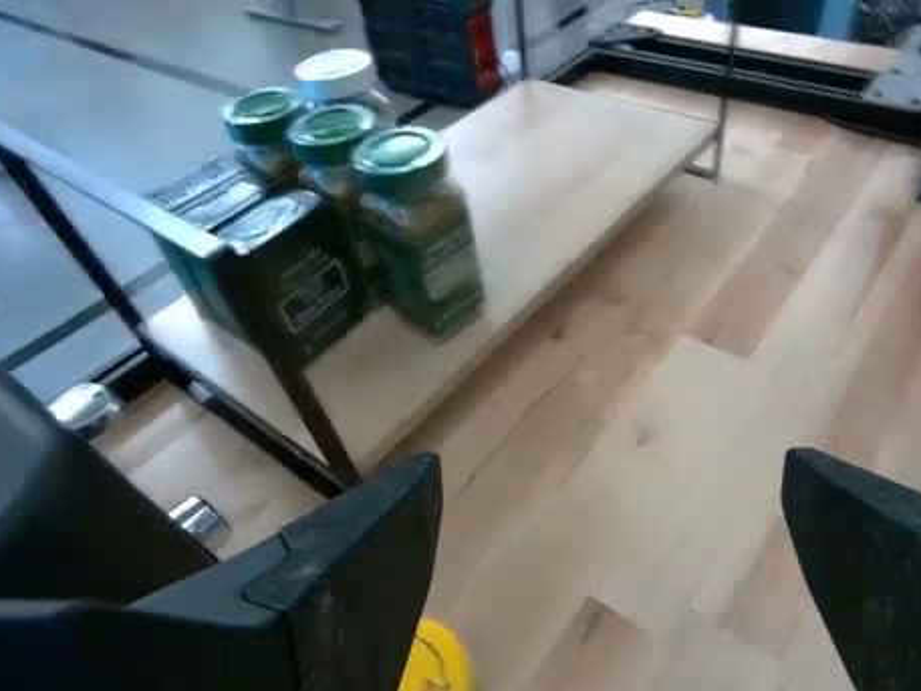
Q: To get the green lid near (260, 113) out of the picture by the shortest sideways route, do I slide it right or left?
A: Left.
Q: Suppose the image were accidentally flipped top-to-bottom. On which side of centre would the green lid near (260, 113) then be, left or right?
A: Left.
